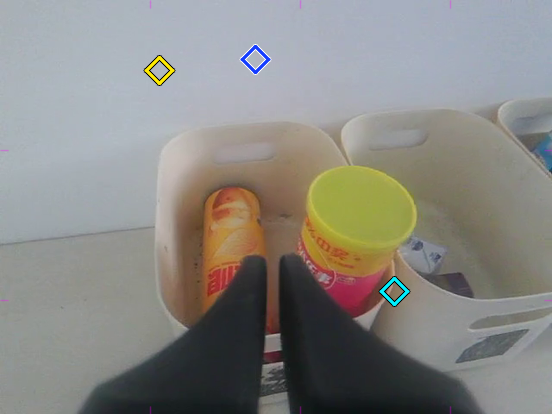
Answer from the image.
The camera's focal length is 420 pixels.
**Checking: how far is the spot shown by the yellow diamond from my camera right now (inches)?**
approx. 15.4 in

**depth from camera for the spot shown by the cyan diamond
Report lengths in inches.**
approx. 13.8 in

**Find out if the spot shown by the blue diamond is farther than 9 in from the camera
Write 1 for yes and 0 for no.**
1

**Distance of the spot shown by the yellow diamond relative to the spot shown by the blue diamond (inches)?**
approx. 3.5 in

